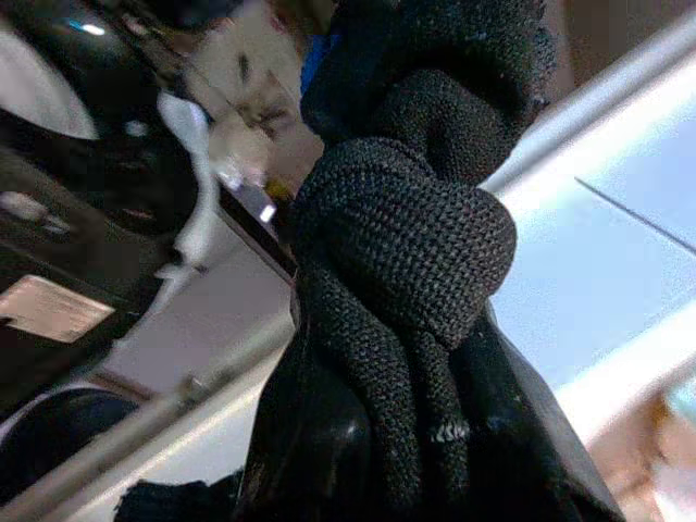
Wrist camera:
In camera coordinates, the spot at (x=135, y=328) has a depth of 373 millimetres.
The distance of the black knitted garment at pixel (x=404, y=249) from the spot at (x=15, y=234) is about 298 millimetres.
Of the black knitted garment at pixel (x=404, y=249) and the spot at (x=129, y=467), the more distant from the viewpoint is the spot at (x=129, y=467).
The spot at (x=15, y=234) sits 272 millimetres from the camera.
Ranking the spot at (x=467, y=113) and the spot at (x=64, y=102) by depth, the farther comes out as the spot at (x=64, y=102).
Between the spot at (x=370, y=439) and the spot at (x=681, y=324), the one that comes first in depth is the spot at (x=370, y=439).
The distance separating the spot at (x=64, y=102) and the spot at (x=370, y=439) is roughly 637 millimetres.
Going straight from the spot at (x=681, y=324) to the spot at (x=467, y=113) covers 245 millimetres.
